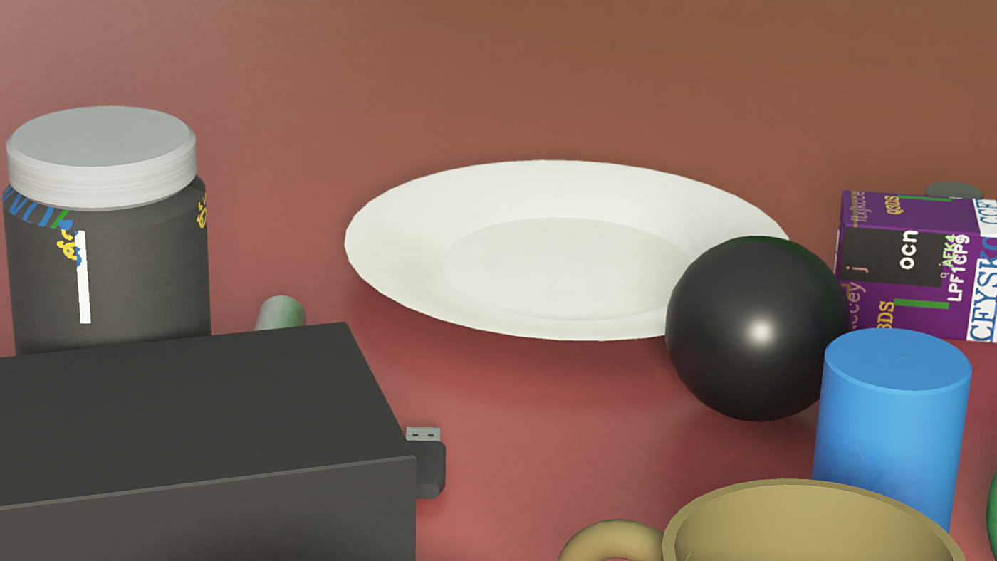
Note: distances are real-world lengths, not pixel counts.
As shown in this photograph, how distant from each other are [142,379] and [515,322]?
184 mm

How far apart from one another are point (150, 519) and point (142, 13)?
24.98 inches

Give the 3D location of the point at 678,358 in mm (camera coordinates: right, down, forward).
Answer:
(63, 27, 689)

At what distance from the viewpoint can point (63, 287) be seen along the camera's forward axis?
2.070 feet

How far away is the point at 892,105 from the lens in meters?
1.021

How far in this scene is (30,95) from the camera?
1002 mm

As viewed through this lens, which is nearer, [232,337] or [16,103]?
[232,337]

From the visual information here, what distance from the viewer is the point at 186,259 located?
64.4 cm

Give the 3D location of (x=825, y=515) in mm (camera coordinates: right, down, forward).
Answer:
(83, 60, 500)

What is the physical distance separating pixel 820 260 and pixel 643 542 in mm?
225

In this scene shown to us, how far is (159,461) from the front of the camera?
0.560 metres

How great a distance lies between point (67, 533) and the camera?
1.785 ft

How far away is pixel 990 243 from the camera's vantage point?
752mm

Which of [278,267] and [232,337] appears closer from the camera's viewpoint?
[232,337]

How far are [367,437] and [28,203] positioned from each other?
14.4cm

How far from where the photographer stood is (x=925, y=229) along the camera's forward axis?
754 mm

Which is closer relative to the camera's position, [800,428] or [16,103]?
[800,428]
